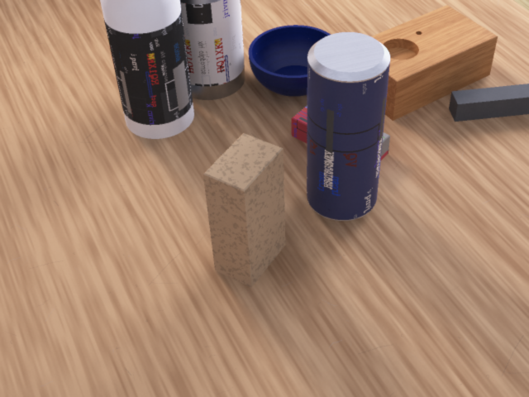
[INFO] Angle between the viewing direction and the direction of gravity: 45 deg
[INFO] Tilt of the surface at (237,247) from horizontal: 90 deg
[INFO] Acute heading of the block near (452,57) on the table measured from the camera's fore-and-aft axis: 59 deg
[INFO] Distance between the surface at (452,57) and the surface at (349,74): 203 mm
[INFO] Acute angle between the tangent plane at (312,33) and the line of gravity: 5 deg
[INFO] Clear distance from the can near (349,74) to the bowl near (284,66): 88 mm
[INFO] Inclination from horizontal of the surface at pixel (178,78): 90 deg
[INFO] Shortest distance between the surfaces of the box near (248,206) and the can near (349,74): 37 mm
